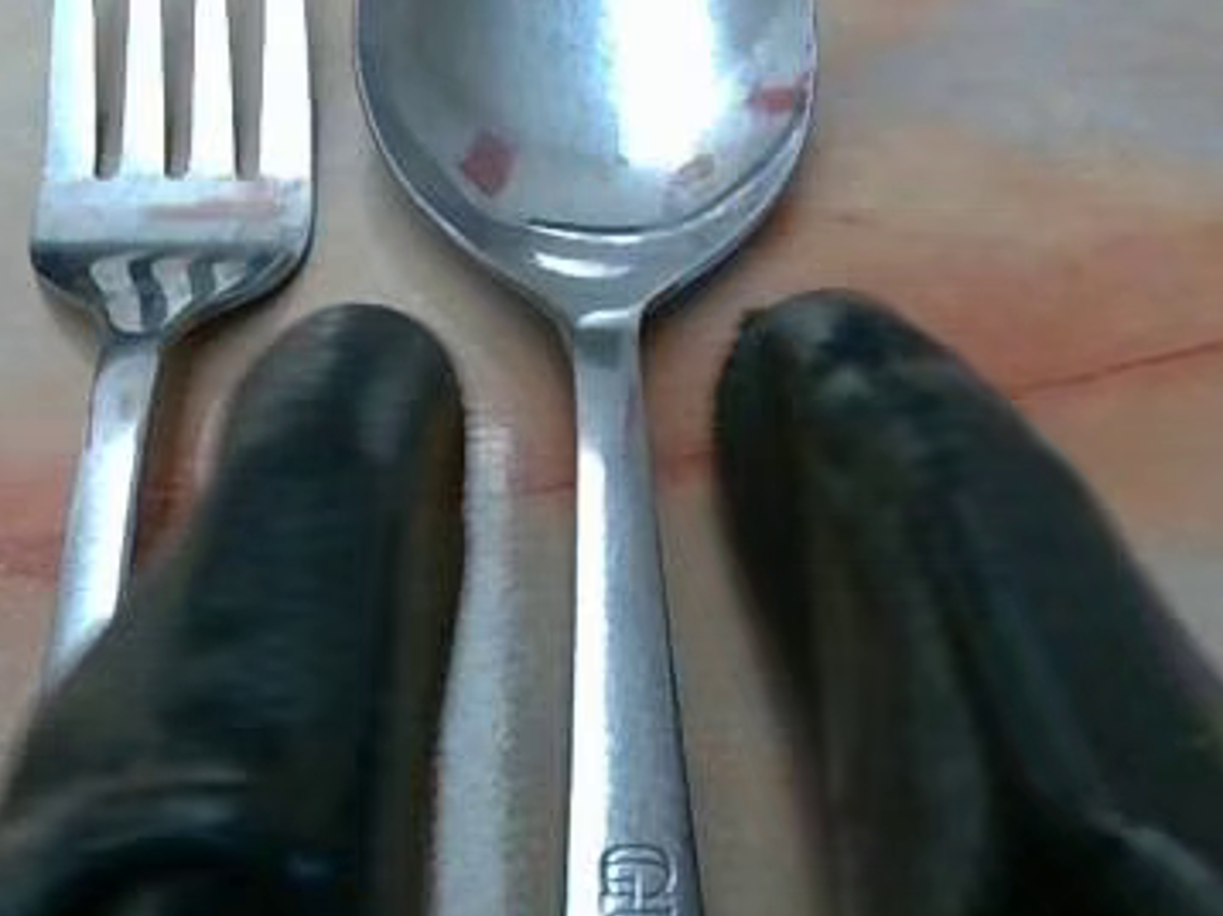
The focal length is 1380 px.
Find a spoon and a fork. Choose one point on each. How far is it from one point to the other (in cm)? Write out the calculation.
Spoon: pixel (585, 25), depth ≈ 12.6 cm
Fork: pixel (152, 240), depth ≈ 11.4 cm
Offset across the image ≈ 4.3 cm
Depth offset = 12.6 - 11.4 = 1.2 cm
Straight-line distance = sqrt(offset across the image^2 + depth offset^2) = sqrt(4.3^2 + 1.2^2) = 4.5 cm
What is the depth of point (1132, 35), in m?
0.14
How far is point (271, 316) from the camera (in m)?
0.11
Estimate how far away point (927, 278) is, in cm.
11.6
